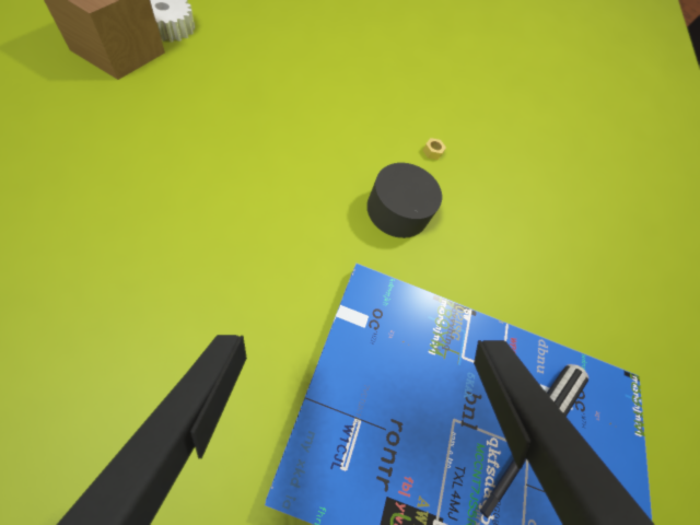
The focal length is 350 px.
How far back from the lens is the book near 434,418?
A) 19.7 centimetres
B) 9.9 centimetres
A
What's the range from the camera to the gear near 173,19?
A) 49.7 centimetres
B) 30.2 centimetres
B
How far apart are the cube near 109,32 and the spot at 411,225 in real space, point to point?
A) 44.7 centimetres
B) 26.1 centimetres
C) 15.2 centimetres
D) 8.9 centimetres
B
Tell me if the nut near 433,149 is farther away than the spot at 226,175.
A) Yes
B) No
A
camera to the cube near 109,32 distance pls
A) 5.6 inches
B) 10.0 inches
B
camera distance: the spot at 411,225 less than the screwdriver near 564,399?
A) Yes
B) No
B
